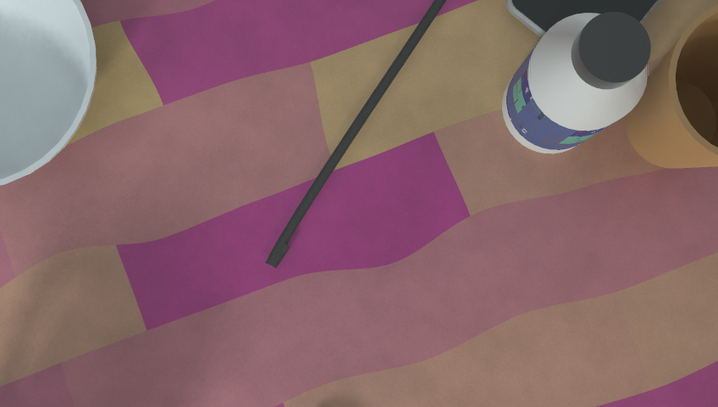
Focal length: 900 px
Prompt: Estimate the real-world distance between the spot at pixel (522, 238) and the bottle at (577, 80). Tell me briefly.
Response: About 0.126m, straight-line.

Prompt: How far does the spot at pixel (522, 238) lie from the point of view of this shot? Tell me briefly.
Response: It's roughly 0.491m from the lens.

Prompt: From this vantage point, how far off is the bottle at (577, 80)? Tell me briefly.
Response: Estimated at 0.388m.

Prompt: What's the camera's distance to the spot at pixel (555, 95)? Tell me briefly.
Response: Somewhere near 0.402m.

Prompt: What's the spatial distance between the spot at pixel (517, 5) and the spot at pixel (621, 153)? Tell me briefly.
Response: It's about 0.099m.

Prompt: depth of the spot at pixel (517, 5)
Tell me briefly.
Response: I'd say 0.494m.

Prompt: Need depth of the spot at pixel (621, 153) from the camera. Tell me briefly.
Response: 0.495m from the camera.

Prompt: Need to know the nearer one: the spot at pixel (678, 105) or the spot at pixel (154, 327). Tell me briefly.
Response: The spot at pixel (678, 105) is closer to the camera.

